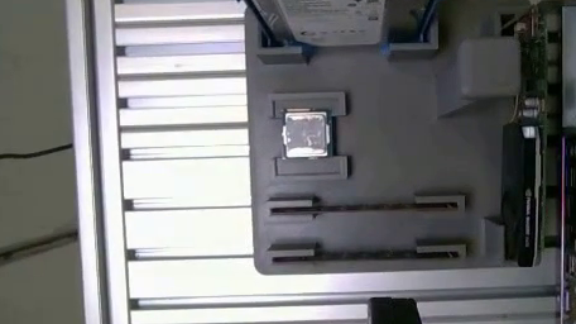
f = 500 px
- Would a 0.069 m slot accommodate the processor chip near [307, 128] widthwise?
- Yes.
